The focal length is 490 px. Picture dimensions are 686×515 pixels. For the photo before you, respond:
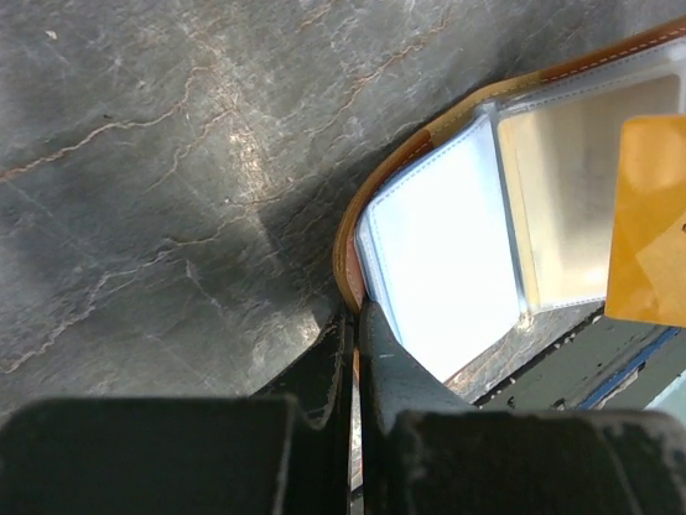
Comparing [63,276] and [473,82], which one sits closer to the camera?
[63,276]

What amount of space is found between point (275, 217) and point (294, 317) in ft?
0.110

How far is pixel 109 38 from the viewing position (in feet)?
0.332

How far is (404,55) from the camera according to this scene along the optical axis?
137 mm

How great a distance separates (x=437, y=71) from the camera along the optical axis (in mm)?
145

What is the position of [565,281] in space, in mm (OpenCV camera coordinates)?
(83, 9, 176)

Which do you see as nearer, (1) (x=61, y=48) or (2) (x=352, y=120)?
(1) (x=61, y=48)

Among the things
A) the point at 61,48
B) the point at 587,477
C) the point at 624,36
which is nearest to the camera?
the point at 587,477

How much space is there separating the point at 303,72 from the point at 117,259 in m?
0.065

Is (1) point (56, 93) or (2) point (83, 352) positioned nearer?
(1) point (56, 93)

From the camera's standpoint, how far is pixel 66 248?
11.1 centimetres

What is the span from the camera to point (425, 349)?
16.4 cm

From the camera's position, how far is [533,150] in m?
0.154

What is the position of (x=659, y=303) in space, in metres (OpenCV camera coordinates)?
(0.099, 0.015, 0.146)

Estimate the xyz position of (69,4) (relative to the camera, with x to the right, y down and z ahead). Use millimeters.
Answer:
(-53, -50, 96)

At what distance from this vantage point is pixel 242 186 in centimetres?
12.7

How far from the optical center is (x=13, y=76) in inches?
3.77

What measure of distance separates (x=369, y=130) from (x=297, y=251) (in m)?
0.041

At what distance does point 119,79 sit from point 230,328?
0.231 feet

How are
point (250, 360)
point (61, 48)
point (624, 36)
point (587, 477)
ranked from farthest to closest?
point (624, 36) > point (250, 360) > point (61, 48) > point (587, 477)

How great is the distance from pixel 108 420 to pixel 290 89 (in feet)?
0.346

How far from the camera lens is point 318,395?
8.0cm

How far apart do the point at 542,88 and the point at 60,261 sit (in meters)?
0.141
